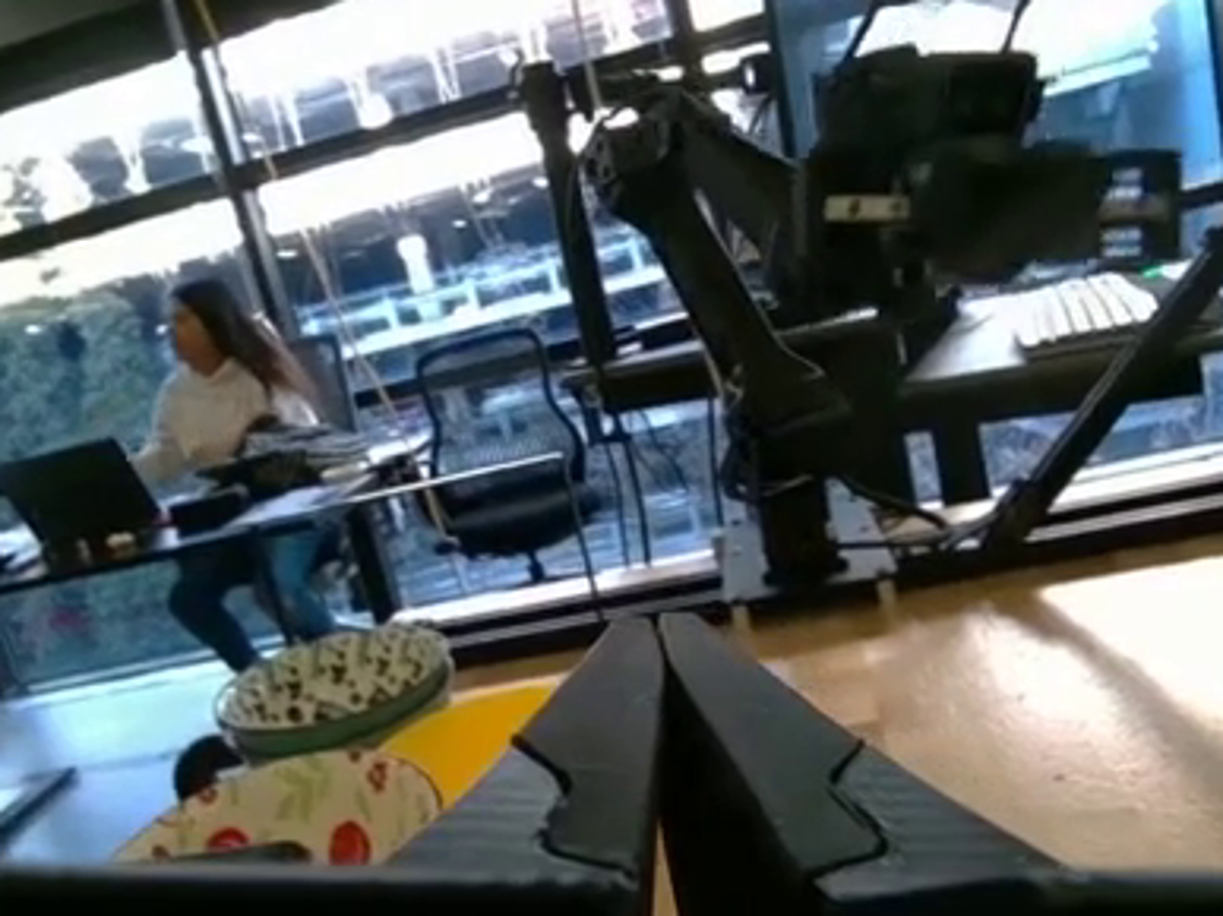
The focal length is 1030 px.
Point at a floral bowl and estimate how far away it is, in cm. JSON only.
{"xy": [349, 683], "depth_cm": 57.2}
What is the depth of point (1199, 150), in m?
2.875
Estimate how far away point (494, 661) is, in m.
0.813
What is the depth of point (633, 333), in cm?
142.4
